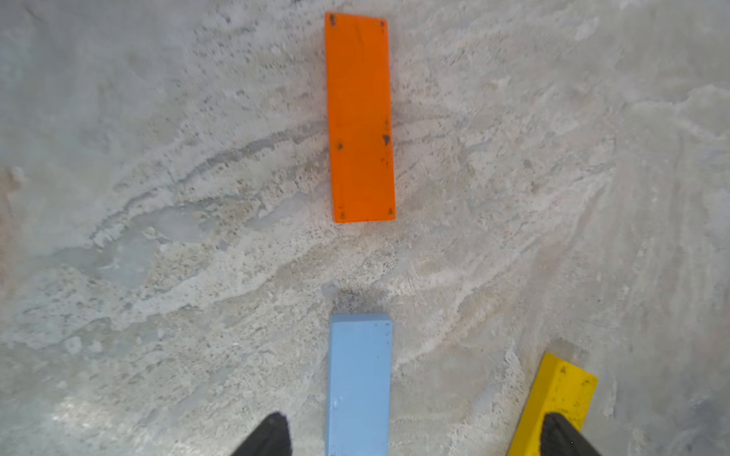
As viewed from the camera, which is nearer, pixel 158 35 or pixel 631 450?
pixel 158 35

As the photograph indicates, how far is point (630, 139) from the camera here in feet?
0.693

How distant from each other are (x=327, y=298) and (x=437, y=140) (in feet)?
0.309

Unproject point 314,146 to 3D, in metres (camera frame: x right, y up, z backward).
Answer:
(-0.023, 0.036, -0.179)

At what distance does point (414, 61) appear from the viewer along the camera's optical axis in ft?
0.613

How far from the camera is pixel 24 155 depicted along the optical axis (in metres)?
0.163

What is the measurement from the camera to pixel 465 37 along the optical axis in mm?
191

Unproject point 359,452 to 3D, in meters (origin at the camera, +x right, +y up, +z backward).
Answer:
(-0.001, -0.097, -0.173)

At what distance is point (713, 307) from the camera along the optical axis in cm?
22.6

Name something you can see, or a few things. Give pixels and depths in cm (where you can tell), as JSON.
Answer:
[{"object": "yellow block", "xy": [540, 445]}, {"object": "longer orange block", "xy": [360, 117], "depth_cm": 16.8}, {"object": "light blue block", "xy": [360, 388], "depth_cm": 17.1}]

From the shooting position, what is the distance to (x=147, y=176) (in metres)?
0.169

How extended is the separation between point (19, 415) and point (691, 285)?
0.364 meters

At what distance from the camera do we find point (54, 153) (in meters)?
0.164

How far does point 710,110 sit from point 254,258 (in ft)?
1.011

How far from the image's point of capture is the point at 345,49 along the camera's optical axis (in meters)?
0.166

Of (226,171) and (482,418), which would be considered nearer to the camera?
(226,171)
